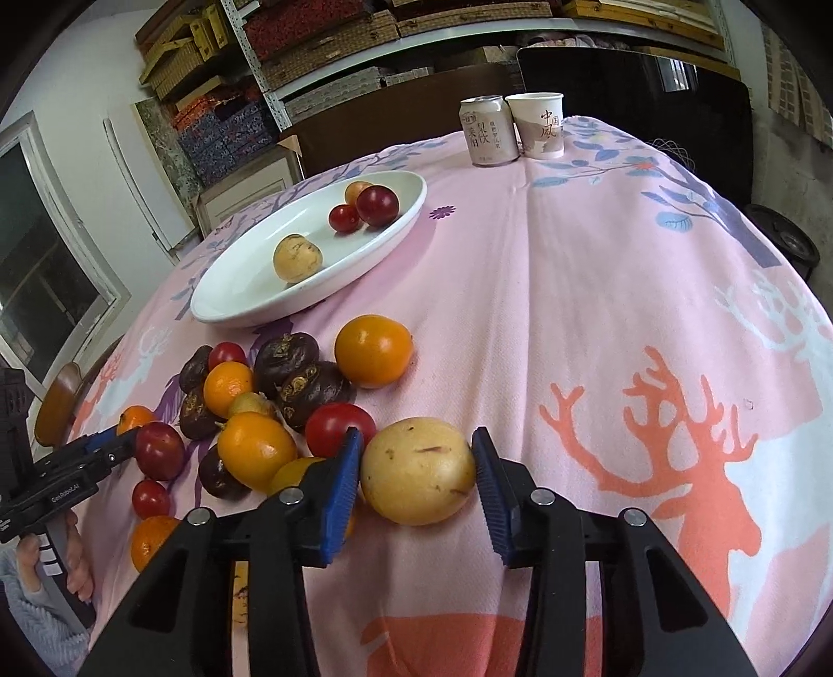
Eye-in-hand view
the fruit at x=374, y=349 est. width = 38 mm
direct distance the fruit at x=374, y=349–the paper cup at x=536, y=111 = 340 mm
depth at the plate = 298 mm
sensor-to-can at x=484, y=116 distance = 293 mm
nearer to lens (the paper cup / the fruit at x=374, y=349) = the fruit
